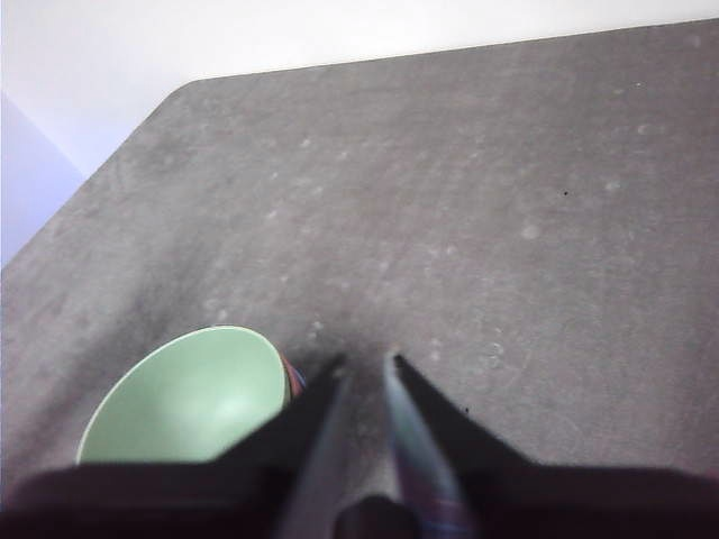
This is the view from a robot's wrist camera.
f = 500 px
How much distance separates the camera from the green bowl? (in centimeters) 40.3 cm
From this vantage point, how far off is the spot at 245,349? (in centimeters) 37.7 cm
